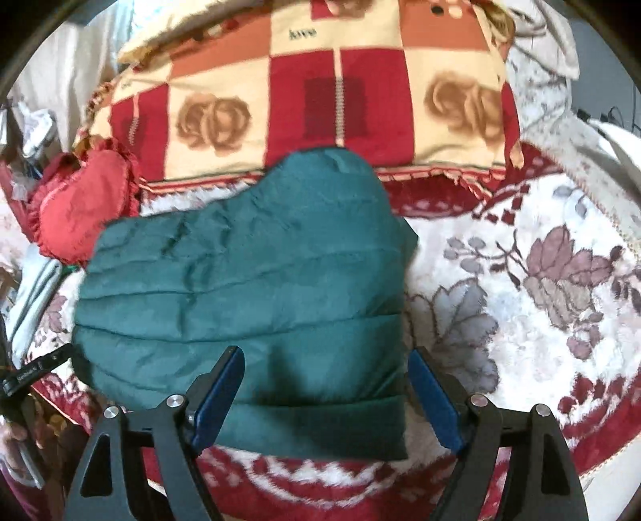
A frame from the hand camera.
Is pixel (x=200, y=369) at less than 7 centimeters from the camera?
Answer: no
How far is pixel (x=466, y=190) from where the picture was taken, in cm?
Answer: 35.7 centimeters
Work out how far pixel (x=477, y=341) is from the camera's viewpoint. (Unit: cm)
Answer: 19.4 centimeters
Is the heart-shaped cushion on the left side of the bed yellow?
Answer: No, the heart-shaped cushion is red.
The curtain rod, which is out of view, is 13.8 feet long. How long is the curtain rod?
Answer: 13.8 feet
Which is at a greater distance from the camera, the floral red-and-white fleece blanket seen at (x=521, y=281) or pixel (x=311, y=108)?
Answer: pixel (x=311, y=108)
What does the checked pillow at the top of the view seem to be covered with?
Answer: It seems to be covered with woven fabric.
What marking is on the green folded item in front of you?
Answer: It has stitched quilting lines running across it.
